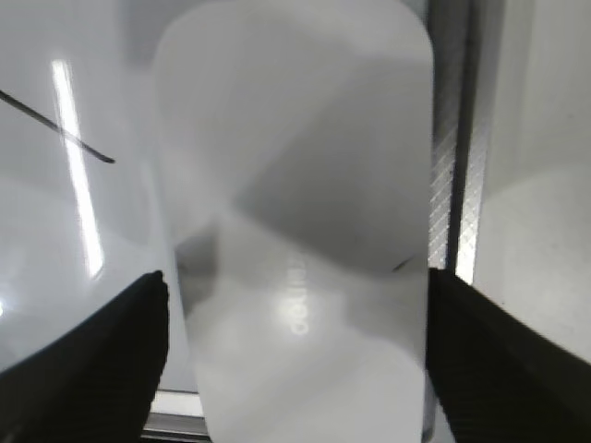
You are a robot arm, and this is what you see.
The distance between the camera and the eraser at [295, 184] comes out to 3.9 inches.
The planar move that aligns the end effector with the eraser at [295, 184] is 0.0 inches right and 1.4 inches up.
